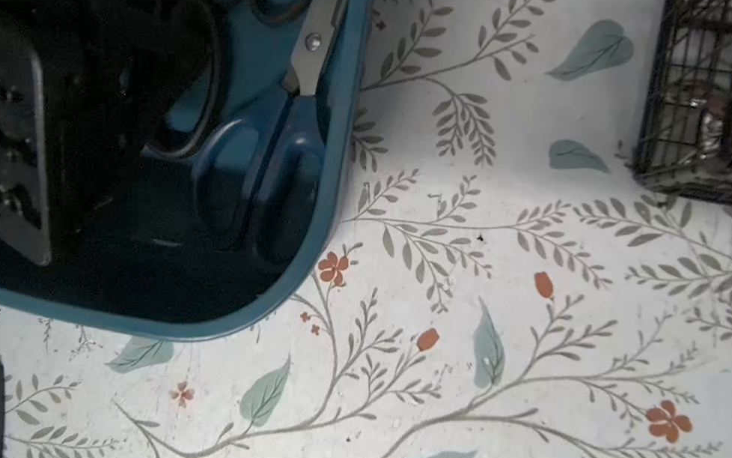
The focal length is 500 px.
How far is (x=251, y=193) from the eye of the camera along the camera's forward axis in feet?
0.715

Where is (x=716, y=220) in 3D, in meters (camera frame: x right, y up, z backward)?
(0.132, 0.003, -0.189)

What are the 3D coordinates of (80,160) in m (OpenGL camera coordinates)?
(-0.082, 0.019, -0.145)

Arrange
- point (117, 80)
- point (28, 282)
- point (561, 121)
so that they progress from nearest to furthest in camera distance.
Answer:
point (117, 80) < point (28, 282) < point (561, 121)

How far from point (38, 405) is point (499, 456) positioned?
21.4 cm

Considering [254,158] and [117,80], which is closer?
[117,80]

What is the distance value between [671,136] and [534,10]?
0.231ft

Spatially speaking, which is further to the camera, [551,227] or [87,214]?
[551,227]

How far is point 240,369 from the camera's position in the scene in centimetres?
22.5

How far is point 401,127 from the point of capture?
0.212 meters

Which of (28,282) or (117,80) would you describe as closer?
(117,80)

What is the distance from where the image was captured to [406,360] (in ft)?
0.693

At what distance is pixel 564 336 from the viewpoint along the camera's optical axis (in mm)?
200

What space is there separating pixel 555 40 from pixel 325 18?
0.094m

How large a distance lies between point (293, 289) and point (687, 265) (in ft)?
0.488

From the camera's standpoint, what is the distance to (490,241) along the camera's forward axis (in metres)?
0.205

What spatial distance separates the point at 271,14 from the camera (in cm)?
22.0

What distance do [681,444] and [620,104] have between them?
12.3cm

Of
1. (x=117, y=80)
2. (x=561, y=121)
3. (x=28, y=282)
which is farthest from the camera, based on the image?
(x=561, y=121)

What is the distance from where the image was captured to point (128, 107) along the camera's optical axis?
15.8cm

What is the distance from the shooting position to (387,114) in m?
0.213

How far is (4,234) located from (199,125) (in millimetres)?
91

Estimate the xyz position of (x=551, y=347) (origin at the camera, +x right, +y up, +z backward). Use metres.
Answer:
(0.073, -0.043, -0.200)
